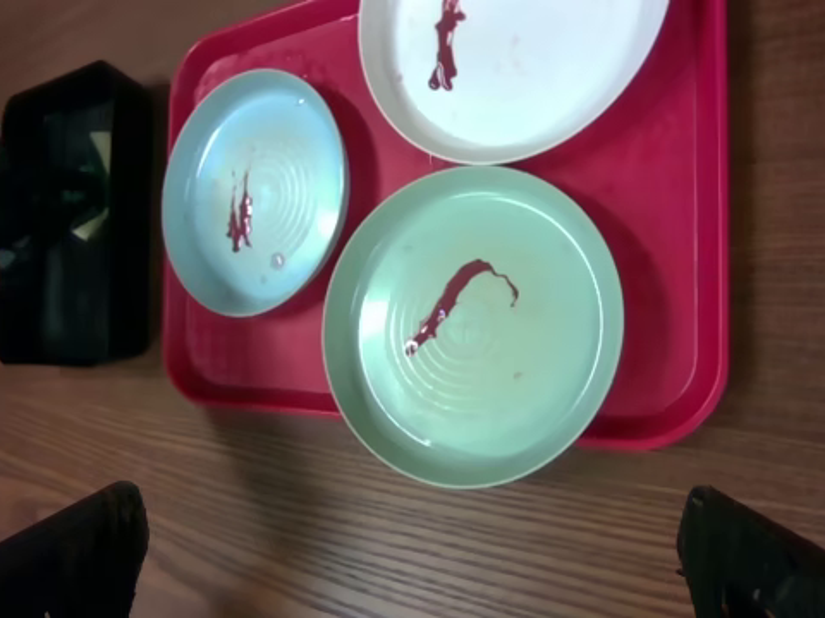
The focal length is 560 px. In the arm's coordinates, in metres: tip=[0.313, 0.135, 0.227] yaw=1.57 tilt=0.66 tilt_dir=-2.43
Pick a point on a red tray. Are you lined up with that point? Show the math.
Red tray: pixel (676, 368)
Spot straight below the gripper: (603, 398)
Offset right in the picture ≈ 0.033 m
Offset up in the picture ≈ 0.015 m
Picture right, in the arm's axes = (cos(yaw), sin(yaw)) = (cos(1.57), sin(1.57)) = (0.001, 1.000)
Picture up, in the arm's axes = (-sin(yaw), cos(yaw)) = (-1.000, 0.001)
Move = offset right × picture right + offset up × picture up = 0.033 × (0.001, 1.000) + 0.015 × (-1.000, 0.001) = (-0.015, 0.033) m
Target = tip + move = (0.313, 0.135) + (-0.015, 0.033) = (0.298, 0.168) m
Length of the move = √((-0.015)² + 0.033²) = 0.036 m
Lined up (within 0.02 m)? 0.036 ≥ 0.02, so no
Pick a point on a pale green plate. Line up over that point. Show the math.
Pale green plate: pixel (473, 323)
Spot straight below the gripper: (603, 398)
Offset right in the picture ≈ -0.076 m
Offset up in the picture ≈ 0.038 m
Picture right, in the arm's axes = (cos(yaw), sin(yaw)) = (cos(1.57), sin(1.57)) = (0.001, 1.000)
Picture up, in the arm's axes = (-sin(yaw), cos(yaw)) = (-1.000, 0.001)
Move = offset right × picture right + offset up × picture up = -0.076 × (0.001, 1.000) + 0.038 × (-1.000, 0.001) = (-0.038, -0.076) m
Target = tip + move = (0.313, 0.135) + (-0.038, -0.076) = (0.275, 0.059) m
Length of the move = √((-0.038)² + (-0.076)²) = 0.085 m
Lined up to begin with (within 0.02 m)? 0.085 ≥ 0.02, so no
